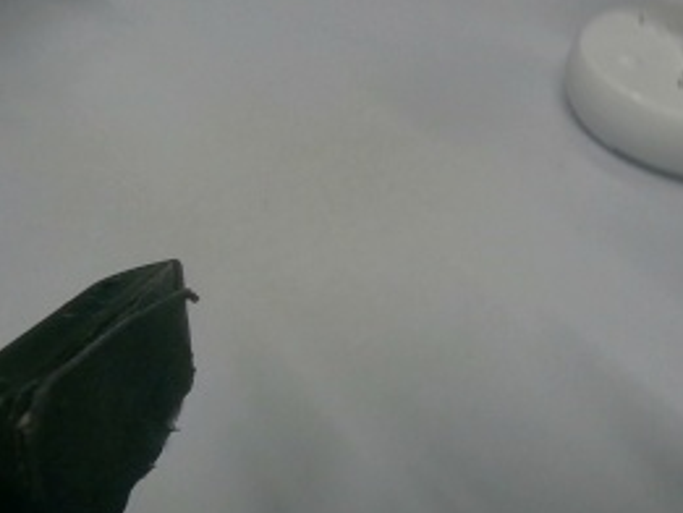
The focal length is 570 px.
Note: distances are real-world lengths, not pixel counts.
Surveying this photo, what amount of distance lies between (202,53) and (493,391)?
0.23m

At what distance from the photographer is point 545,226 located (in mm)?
207

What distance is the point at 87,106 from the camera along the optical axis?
0.27 metres

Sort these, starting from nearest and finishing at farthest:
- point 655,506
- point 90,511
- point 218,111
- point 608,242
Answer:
point 90,511, point 655,506, point 608,242, point 218,111

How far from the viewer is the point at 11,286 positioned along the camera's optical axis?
0.649 feet

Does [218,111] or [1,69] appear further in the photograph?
[1,69]

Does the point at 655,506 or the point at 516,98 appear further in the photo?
the point at 516,98

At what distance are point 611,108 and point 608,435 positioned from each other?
0.14 m

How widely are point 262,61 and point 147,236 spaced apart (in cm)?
13.0

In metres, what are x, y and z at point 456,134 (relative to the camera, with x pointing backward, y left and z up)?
(-0.249, -0.052, 0.054)

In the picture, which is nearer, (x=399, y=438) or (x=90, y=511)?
(x=90, y=511)

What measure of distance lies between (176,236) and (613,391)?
154 mm

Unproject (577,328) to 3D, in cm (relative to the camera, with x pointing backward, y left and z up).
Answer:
(-17.4, -7.5, -2.3)

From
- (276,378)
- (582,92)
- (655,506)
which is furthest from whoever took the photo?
(582,92)

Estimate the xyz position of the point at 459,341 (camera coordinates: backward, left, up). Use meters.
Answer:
(-0.174, -0.037, -0.026)

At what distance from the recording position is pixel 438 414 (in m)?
0.16

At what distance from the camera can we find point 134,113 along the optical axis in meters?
0.27

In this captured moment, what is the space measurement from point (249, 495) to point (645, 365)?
119 millimetres

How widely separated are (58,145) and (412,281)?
163mm

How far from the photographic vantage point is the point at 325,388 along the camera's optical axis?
16.5 centimetres

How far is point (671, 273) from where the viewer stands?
188mm

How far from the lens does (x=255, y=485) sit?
148mm

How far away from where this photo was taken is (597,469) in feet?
0.47
